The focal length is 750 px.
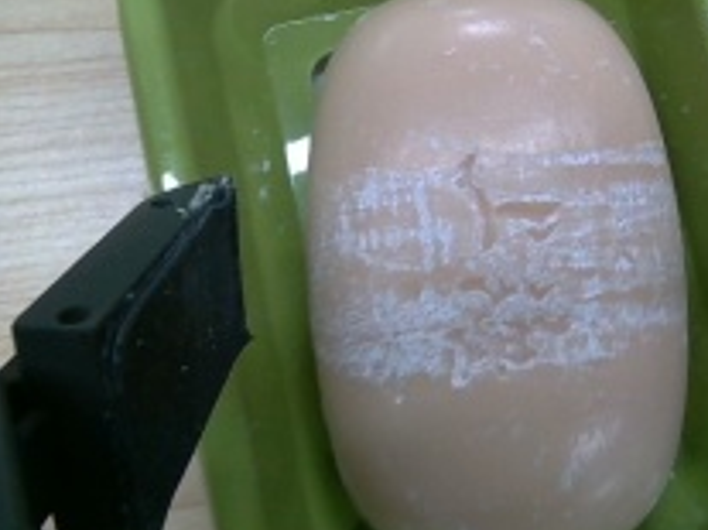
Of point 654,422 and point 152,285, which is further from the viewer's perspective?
point 654,422

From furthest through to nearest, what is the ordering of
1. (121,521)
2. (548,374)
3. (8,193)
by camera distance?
1. (8,193)
2. (548,374)
3. (121,521)

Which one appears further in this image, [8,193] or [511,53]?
[8,193]

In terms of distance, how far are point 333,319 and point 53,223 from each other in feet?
0.226

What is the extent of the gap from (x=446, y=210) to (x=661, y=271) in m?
0.033

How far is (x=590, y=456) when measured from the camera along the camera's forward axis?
10.2 cm

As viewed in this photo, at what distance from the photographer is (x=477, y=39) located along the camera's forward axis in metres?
0.104

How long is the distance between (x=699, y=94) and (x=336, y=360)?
69 millimetres

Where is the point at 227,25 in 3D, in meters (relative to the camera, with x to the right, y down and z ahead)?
(-0.021, -0.040, 0.124)

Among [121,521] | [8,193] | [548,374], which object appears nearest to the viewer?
[121,521]

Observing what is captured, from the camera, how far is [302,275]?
0.425 feet

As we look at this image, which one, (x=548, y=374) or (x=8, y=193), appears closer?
(x=548, y=374)

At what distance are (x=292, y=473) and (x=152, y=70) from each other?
6.3cm

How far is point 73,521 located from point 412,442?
0.048 meters

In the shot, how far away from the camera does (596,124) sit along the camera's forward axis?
102mm

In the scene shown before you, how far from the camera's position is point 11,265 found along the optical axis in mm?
147

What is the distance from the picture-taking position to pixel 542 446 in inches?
4.00

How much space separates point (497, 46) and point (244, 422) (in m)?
0.064

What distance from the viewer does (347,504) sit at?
4.85 inches

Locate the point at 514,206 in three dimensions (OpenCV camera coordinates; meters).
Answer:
(0.022, -0.008, 0.101)

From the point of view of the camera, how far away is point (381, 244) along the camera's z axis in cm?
10.4

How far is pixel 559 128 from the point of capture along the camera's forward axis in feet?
0.333

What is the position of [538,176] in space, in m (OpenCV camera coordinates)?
(0.026, -0.012, 0.101)
